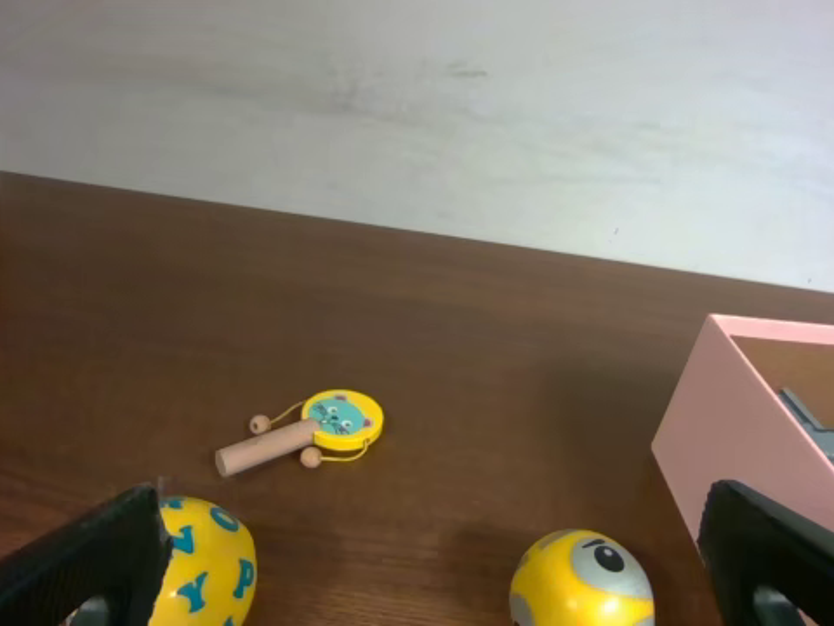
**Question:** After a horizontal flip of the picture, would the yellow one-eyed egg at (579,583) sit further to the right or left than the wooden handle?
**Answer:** Left

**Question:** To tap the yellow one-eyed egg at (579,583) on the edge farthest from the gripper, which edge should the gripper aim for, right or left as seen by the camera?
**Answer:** Right

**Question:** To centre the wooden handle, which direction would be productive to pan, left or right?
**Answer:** Left

